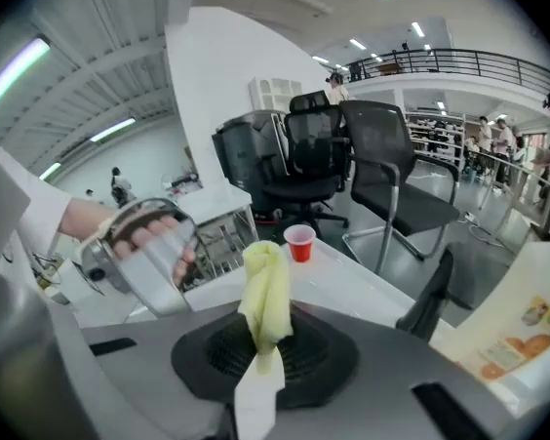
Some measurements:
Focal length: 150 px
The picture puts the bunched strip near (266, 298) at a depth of 8.4 cm.
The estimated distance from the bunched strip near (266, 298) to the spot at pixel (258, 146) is 127.0 cm.
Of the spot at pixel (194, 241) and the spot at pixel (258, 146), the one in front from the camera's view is the spot at pixel (194, 241).
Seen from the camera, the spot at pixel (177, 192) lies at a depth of 162.3 cm.
